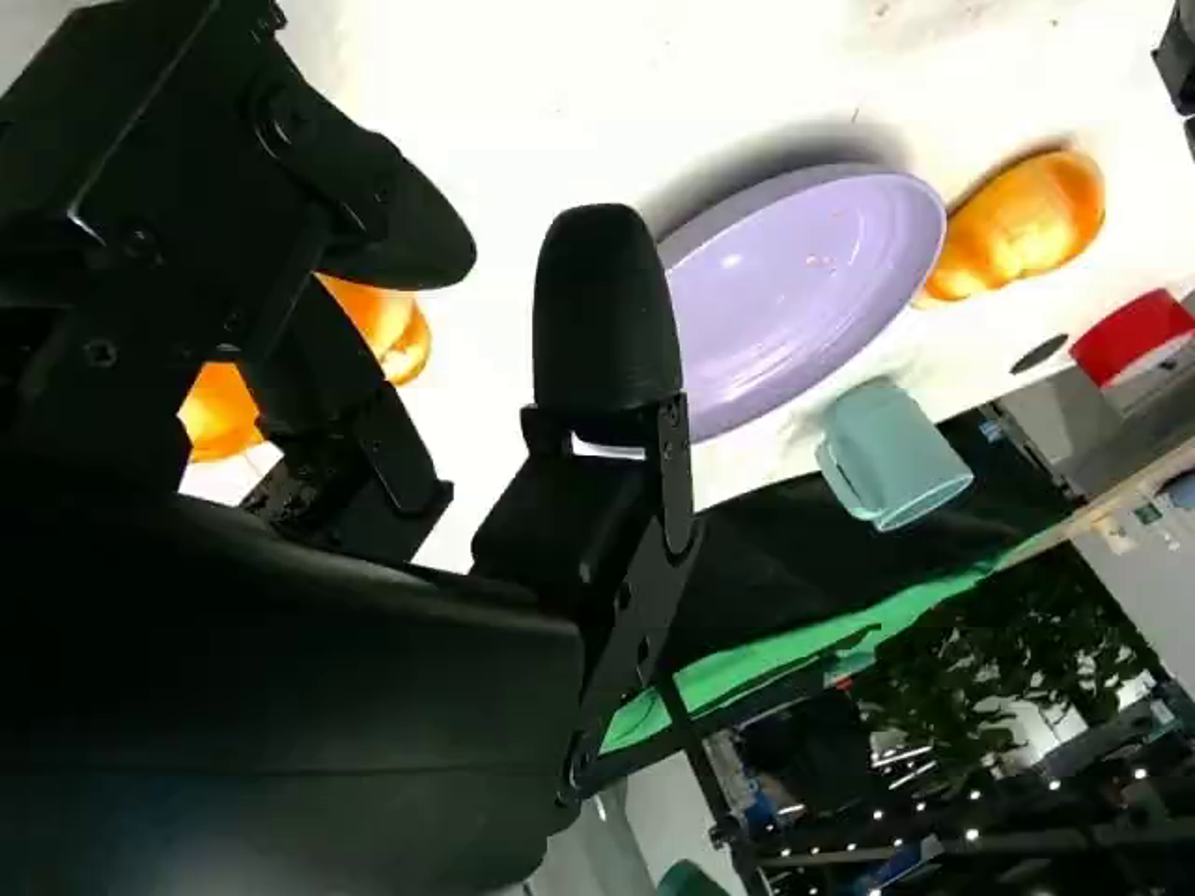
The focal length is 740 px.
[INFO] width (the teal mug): 3 in.
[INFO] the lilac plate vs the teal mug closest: The lilac plate.
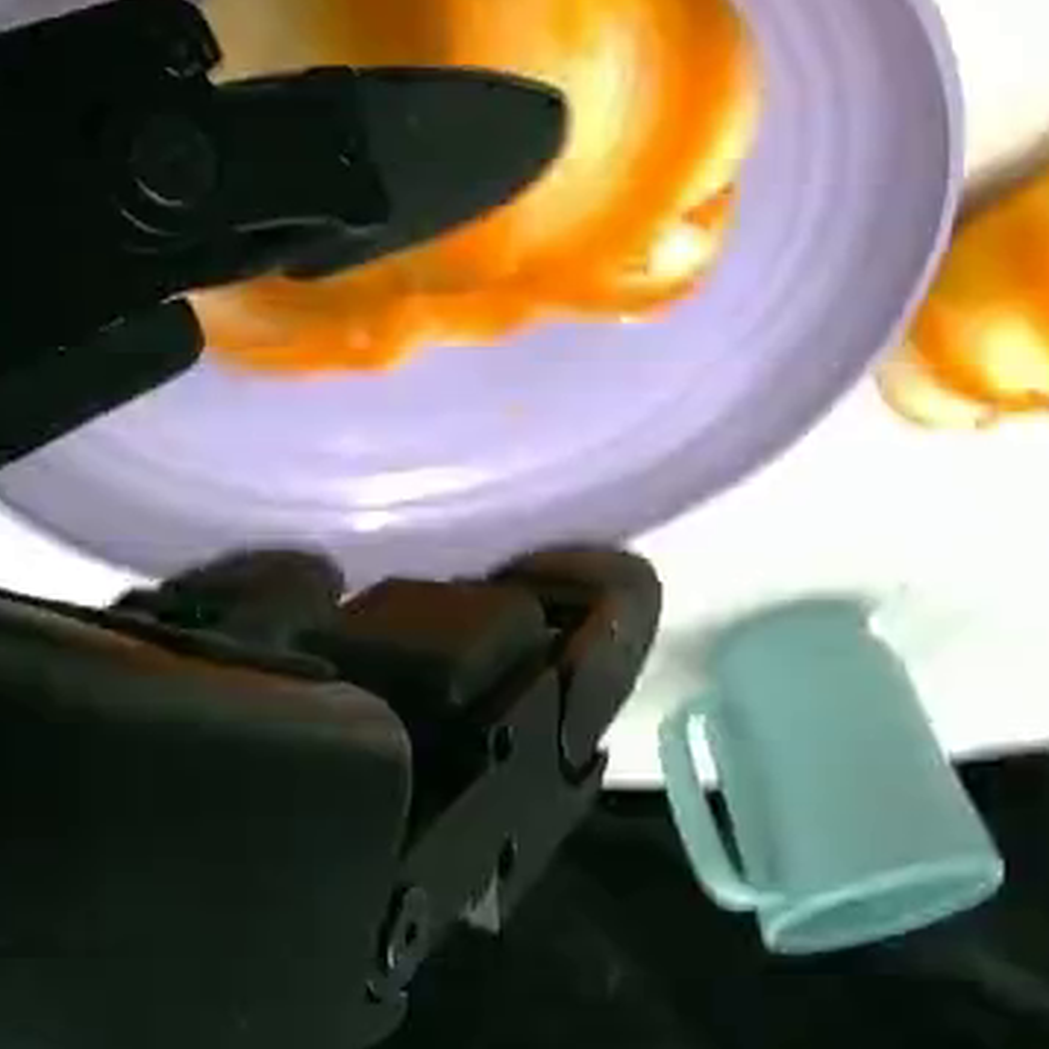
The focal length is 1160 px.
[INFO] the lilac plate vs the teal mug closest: The lilac plate.
